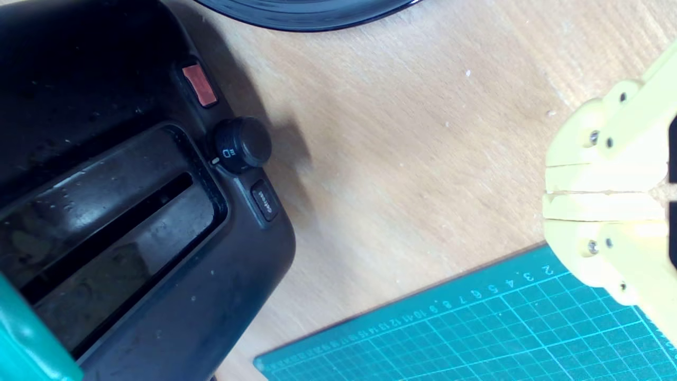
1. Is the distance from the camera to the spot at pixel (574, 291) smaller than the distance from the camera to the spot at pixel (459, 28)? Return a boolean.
False
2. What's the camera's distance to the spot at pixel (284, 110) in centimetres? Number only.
31.0
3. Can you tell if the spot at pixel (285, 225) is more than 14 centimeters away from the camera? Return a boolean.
True
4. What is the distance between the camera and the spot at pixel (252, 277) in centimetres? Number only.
27.2
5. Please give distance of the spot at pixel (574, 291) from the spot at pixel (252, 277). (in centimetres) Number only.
22.8
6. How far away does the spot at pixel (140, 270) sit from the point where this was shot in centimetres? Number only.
20.2
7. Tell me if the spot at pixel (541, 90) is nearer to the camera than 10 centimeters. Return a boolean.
False
